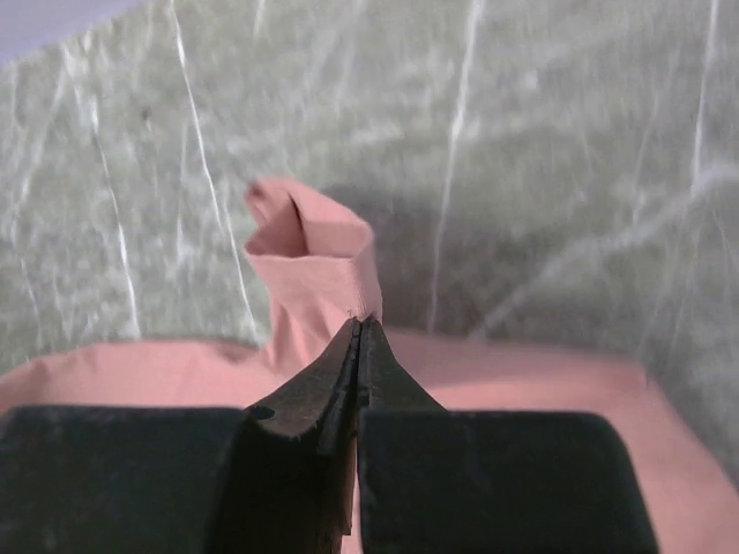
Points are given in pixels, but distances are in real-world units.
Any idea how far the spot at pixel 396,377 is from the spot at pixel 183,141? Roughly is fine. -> 30 cm
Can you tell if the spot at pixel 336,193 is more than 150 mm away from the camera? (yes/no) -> yes
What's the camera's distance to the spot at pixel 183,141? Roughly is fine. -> 33 cm
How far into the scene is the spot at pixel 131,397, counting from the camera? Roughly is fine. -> 36 cm
